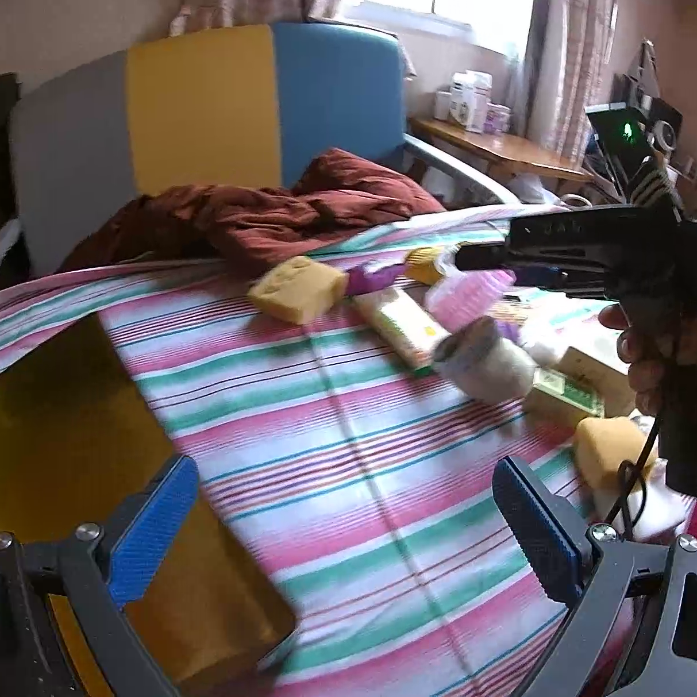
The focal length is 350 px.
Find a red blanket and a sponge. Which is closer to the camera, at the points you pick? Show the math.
Red blanket: pixel (345, 195), depth ≈ 42.7 cm
Sponge: pixel (296, 291), depth ≈ 30.3 cm
Depths: 30.3 < 42.7
Closer: sponge
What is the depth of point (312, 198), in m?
0.43
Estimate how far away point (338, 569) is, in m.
0.18
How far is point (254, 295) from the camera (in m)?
0.31
